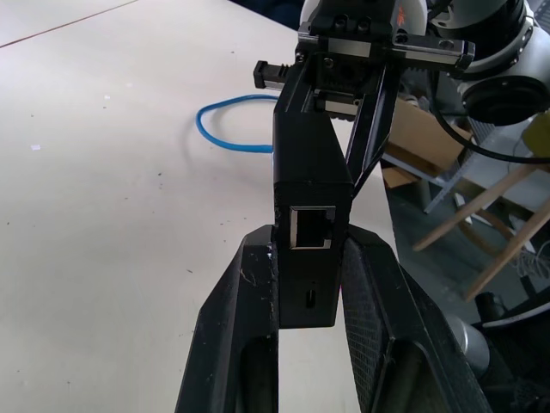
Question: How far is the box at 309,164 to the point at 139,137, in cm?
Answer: 23.1

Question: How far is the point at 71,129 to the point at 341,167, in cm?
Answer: 24.8

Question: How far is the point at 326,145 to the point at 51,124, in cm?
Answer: 24.7

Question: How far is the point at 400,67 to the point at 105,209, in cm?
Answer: 18.9

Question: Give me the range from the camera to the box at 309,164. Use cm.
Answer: 9.0

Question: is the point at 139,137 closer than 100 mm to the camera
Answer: no

